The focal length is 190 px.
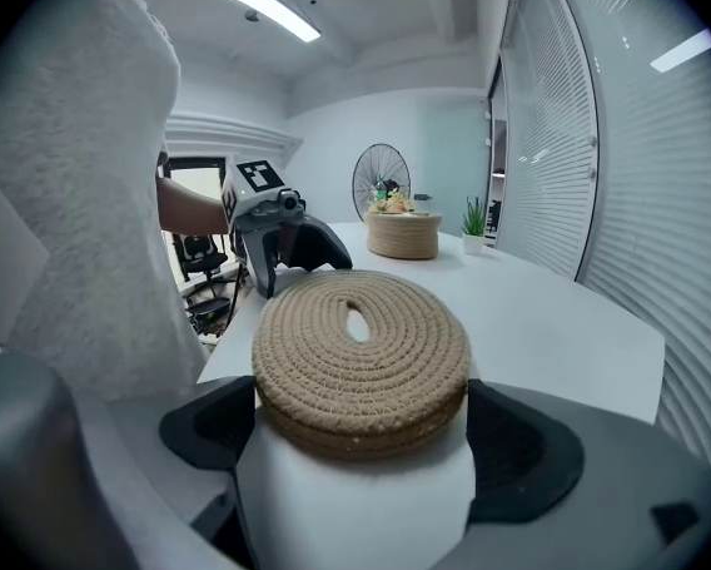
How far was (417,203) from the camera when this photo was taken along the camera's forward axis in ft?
7.594

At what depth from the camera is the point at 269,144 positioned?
2581 mm

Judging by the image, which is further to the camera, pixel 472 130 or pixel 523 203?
pixel 472 130

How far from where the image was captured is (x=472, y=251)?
41.0 centimetres

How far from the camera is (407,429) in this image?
0.230 ft

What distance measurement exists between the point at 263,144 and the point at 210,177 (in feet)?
3.224

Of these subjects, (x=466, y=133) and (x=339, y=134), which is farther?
(x=339, y=134)

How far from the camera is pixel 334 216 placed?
9.504 feet

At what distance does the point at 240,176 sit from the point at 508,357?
0.340 m

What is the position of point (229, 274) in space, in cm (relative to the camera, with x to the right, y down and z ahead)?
(-184.5, -15.0, 248.9)

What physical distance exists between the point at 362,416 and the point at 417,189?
264.5cm

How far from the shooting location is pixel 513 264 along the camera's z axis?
0.356m

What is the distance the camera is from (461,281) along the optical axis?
272 millimetres

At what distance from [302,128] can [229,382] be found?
3.716 m

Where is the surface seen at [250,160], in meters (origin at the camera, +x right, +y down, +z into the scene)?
(-0.141, -0.167, 0.210)

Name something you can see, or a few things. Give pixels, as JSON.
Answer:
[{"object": "lid", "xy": [361, 350]}]

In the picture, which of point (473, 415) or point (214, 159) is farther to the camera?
point (214, 159)

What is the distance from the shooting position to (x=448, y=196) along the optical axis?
6.917 feet
